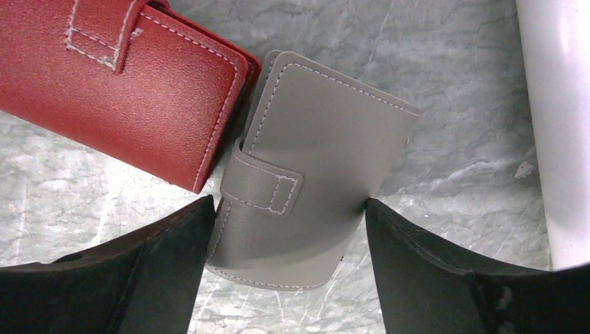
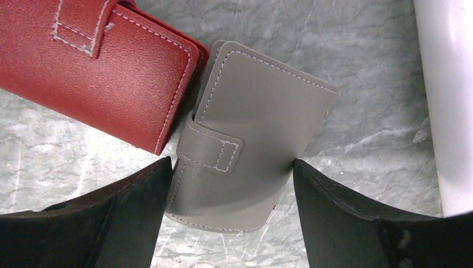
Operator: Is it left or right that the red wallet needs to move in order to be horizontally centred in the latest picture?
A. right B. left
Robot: A.
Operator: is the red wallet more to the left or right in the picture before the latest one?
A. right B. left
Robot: B.
